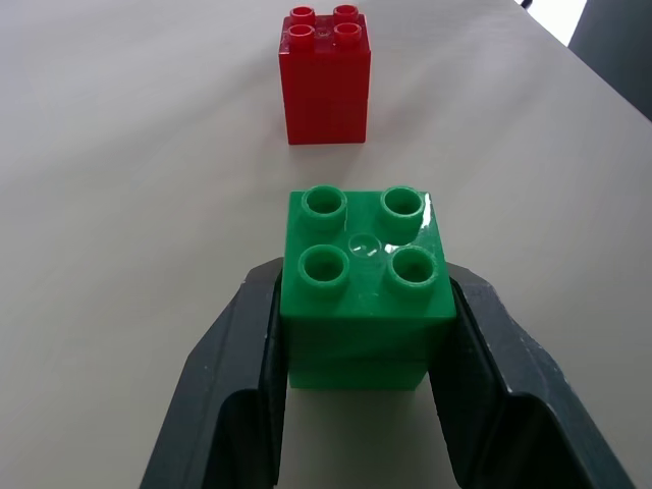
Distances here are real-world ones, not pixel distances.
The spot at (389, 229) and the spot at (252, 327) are 0.033 m apart.
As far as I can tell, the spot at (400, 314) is 0.068 m from the camera.
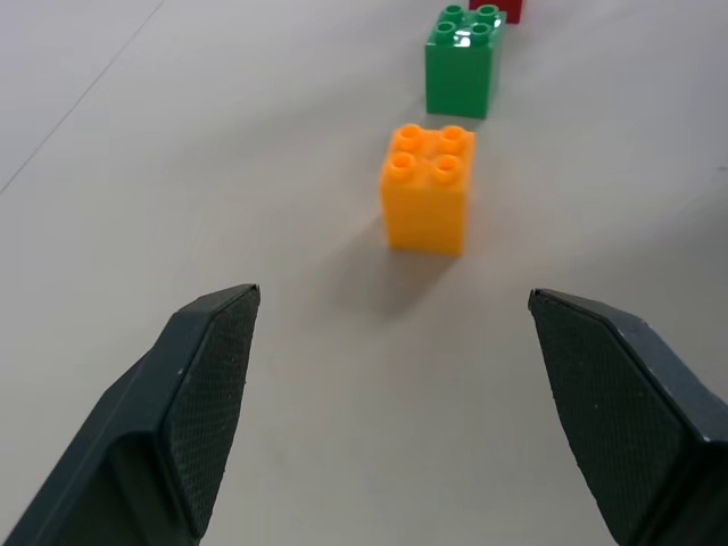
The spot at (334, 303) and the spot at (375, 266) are 0.023 m apart.
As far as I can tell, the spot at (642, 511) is 0.065 m from the camera.
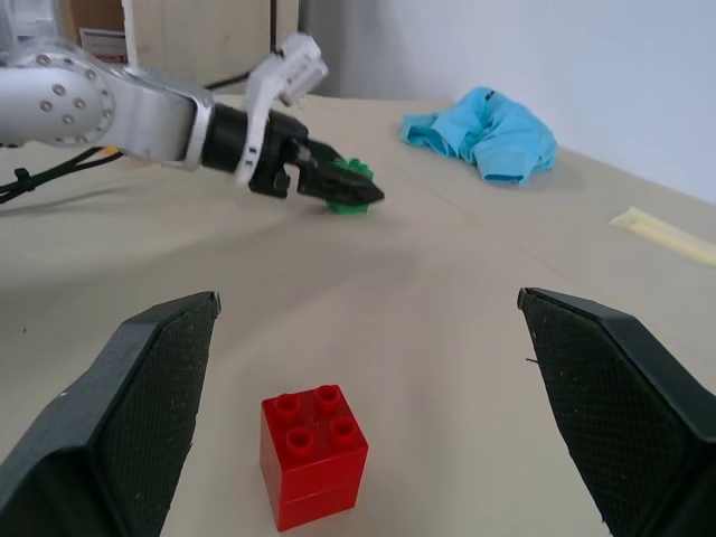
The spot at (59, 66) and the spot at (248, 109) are 0.117 m apart.
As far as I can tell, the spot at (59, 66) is 0.250 m from the camera.
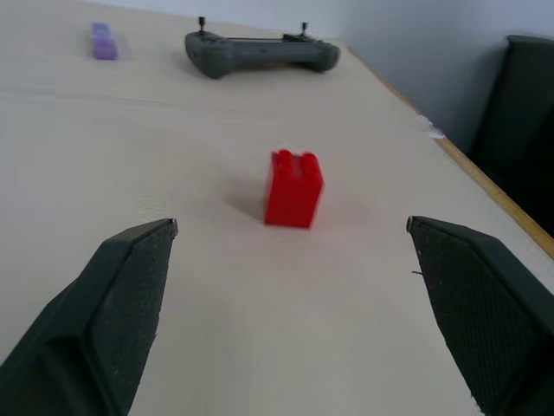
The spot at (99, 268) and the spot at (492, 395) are 0.080 m apart.
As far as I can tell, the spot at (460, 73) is 0.848 m from the camera.
